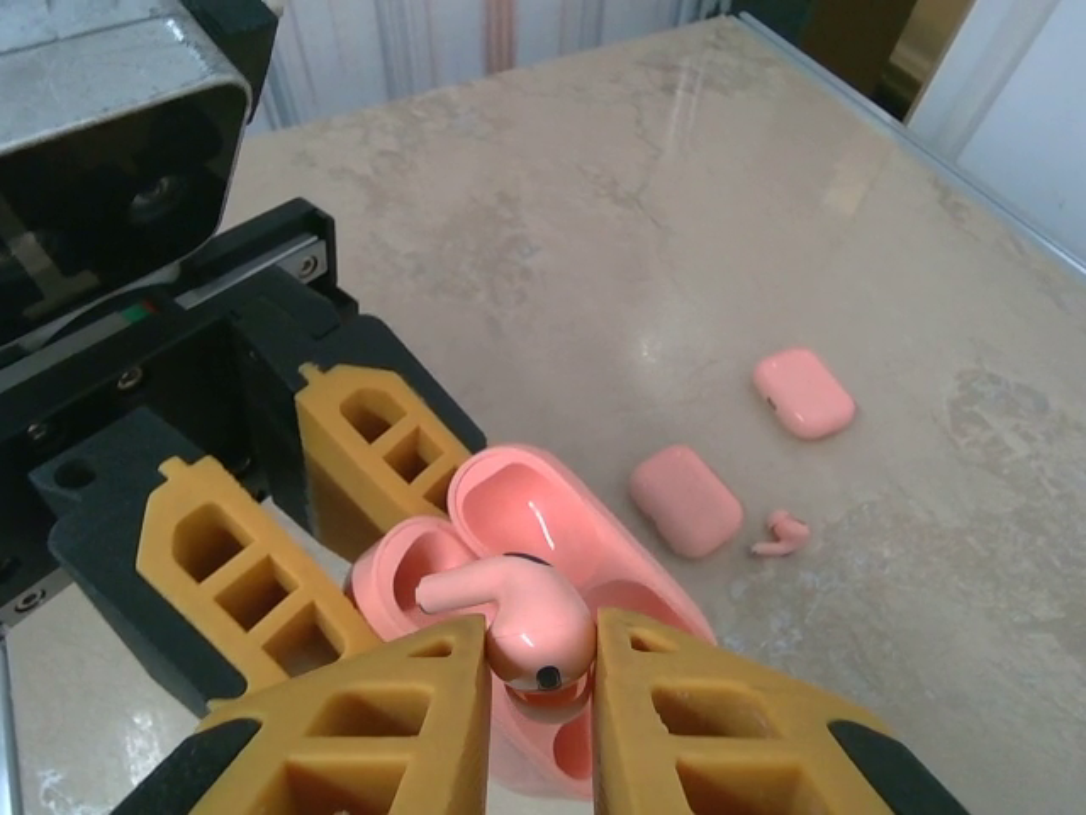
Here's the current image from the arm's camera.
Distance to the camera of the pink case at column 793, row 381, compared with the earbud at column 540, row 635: farther.
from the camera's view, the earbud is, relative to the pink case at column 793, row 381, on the left.
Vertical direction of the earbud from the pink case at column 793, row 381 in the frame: down
